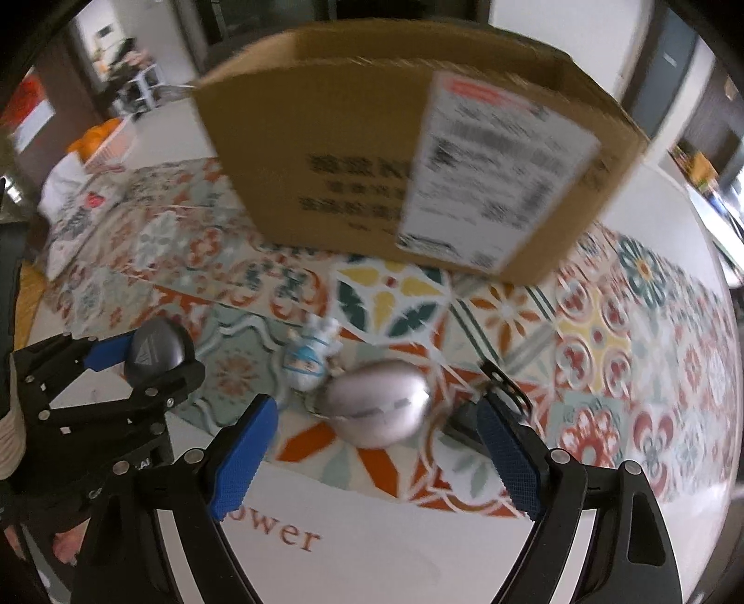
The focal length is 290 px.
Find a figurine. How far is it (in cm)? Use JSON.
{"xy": [308, 351], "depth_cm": 17.5}
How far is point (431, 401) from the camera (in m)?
0.183
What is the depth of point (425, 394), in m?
0.163
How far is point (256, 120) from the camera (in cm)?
11.2
